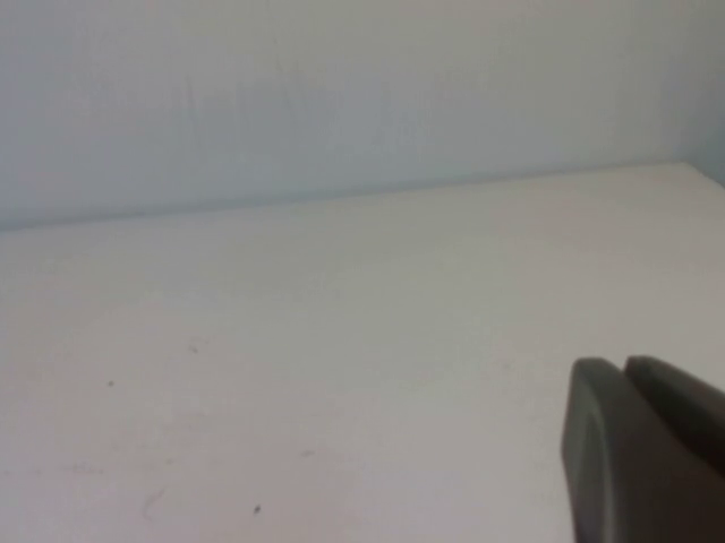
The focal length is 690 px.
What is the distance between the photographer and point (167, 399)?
47.1 centimetres

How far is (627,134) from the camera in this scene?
0.761 metres

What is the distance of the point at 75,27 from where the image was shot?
0.632 m

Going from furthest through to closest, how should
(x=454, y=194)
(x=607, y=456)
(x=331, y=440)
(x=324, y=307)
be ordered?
(x=454, y=194), (x=324, y=307), (x=331, y=440), (x=607, y=456)

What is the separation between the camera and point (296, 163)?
2.422 feet

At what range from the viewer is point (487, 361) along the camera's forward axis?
479 mm

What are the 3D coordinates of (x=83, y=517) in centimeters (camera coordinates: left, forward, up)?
(15.2, 38.2, -12.8)

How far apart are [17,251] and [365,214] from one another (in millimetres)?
367

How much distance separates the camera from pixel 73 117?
674 mm

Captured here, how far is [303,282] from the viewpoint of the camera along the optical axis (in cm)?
61.2

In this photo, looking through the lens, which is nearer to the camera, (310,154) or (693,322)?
(693,322)

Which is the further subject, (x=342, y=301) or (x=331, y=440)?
(x=342, y=301)

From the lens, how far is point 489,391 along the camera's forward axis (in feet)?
1.471

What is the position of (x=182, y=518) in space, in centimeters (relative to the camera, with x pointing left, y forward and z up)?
(9.6, 37.4, -12.6)

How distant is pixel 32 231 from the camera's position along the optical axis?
2.504 ft

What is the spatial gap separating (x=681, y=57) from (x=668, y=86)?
0.031 m

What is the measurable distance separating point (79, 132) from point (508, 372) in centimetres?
48.3

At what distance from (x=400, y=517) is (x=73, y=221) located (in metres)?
0.542

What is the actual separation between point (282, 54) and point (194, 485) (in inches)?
17.27

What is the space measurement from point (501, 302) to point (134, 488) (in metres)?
0.304

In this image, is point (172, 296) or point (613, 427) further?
point (172, 296)

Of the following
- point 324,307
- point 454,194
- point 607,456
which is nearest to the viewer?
point 607,456

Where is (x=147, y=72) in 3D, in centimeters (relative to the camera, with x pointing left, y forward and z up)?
(20.4, 66.5, 20.5)
